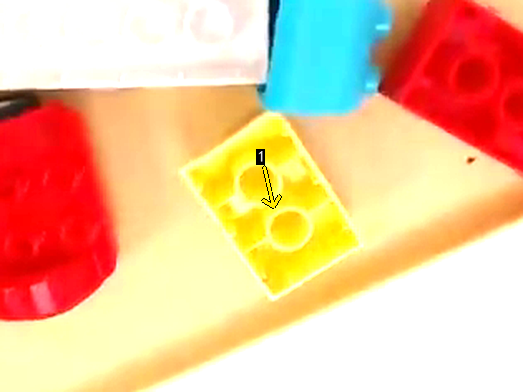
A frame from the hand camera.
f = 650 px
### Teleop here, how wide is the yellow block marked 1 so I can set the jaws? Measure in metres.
About 0.032 m.

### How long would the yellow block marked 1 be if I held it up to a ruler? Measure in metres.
About 0.047 m.

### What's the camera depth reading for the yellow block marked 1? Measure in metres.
About 0.186 m.

